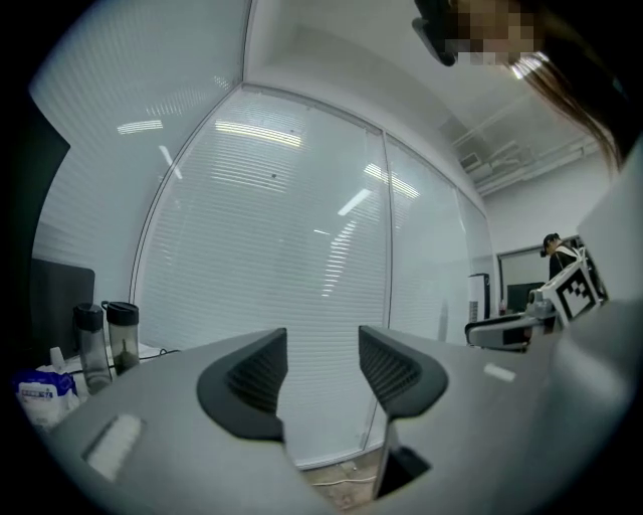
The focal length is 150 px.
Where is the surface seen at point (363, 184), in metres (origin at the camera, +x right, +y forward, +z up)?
(0.226, 0.810, 0.402)

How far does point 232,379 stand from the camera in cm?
5.2

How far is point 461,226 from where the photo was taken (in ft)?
4.18

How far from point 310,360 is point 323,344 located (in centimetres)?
8.6

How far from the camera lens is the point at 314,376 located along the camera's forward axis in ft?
1.81

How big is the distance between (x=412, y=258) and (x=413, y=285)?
16.8cm

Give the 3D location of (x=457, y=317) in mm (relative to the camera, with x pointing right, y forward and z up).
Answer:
(1174, 1013, -554)

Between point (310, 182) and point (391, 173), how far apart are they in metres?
0.62

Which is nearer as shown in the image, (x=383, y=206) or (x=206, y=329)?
(x=206, y=329)

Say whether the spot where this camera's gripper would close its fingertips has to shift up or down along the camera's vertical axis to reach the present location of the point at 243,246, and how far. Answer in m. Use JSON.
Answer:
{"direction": "up", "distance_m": 0.083}

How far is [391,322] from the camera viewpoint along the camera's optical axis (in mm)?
731

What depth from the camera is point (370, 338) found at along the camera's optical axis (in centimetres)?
9.8

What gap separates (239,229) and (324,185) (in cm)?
44.8

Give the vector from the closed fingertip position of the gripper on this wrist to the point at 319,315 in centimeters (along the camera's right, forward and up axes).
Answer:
(-2.4, 50.2, -20.5)

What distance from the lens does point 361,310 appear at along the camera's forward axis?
0.69 metres

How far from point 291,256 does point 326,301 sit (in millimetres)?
238

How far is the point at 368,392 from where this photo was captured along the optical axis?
0.62 metres

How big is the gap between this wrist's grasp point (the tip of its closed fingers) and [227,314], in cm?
56.0

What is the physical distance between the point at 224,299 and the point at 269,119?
0.97 metres

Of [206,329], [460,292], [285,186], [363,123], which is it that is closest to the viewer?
[206,329]

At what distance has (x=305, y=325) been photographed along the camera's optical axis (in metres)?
0.58

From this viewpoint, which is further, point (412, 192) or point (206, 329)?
point (412, 192)

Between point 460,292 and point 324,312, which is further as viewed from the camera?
point 460,292

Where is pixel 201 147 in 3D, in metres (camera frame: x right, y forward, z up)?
(-0.606, 0.531, 0.532)

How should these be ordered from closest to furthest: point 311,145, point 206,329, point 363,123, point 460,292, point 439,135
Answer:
1. point 206,329
2. point 311,145
3. point 363,123
4. point 460,292
5. point 439,135

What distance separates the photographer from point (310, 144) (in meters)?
0.73

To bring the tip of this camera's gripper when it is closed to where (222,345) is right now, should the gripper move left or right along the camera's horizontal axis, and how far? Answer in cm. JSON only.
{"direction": "left", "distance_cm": 6.8}
